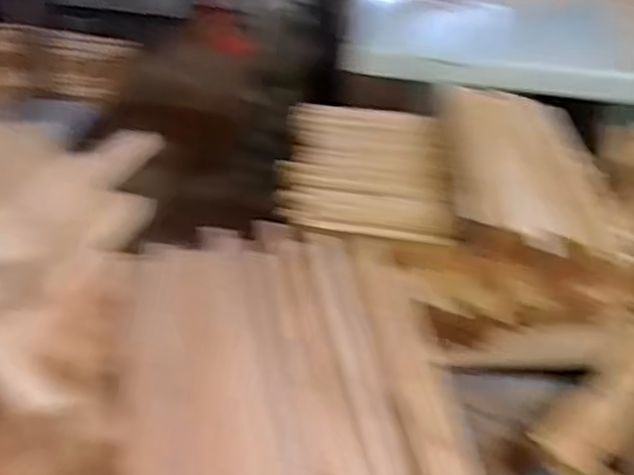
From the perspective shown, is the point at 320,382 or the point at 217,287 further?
the point at 217,287

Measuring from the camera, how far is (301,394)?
659mm

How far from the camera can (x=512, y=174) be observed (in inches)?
40.36

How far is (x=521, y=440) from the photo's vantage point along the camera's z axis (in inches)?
31.62

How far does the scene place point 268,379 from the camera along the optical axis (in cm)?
66.9

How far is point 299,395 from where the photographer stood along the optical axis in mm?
657

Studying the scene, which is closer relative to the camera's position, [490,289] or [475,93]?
[490,289]

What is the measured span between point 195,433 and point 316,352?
173 mm

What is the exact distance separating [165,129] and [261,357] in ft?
5.75

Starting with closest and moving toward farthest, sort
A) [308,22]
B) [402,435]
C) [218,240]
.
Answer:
[402,435], [218,240], [308,22]

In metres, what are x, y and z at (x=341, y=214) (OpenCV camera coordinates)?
(0.037, -0.034, 0.941)

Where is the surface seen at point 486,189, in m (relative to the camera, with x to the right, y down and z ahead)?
(0.259, -0.073, 0.976)

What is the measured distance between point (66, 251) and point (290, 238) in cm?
43.5

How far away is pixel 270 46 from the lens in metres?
2.34

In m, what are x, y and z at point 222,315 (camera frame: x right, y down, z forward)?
(-0.111, 0.091, 0.740)

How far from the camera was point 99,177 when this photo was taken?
605 mm

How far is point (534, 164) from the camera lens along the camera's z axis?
106.7 cm

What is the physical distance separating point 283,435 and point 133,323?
210 millimetres

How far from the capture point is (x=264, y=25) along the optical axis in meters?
2.31

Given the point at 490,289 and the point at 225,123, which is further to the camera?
the point at 225,123

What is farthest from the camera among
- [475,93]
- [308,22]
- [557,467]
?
[308,22]

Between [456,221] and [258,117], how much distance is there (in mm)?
1606

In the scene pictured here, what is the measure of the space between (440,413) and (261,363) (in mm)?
203
